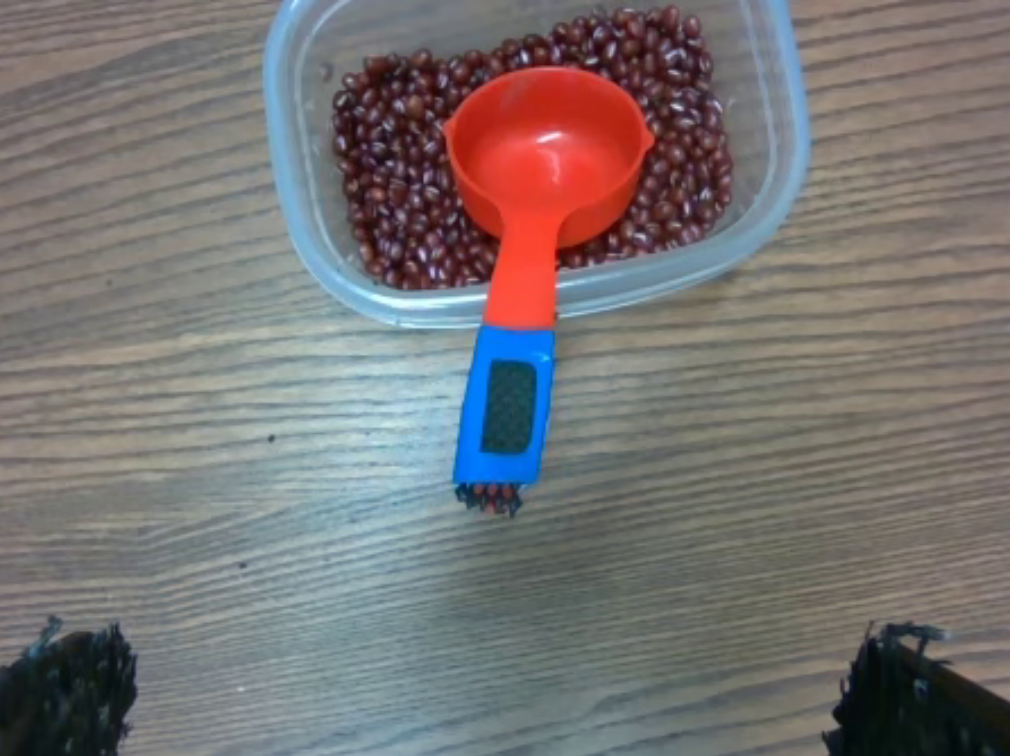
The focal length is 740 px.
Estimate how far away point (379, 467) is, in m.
0.292
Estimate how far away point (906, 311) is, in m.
0.290
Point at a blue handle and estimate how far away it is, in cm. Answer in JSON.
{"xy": [497, 451], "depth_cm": 19.4}
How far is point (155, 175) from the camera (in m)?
0.294
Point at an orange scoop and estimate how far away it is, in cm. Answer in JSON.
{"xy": [549, 136], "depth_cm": 26.5}
